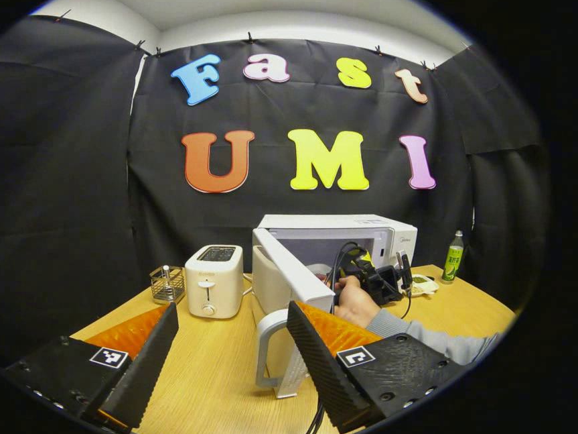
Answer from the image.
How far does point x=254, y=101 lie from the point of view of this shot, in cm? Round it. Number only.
82
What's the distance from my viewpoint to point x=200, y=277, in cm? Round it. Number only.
41
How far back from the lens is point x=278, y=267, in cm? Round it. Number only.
28
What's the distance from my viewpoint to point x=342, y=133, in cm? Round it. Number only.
86
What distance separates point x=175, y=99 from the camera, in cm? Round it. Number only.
76
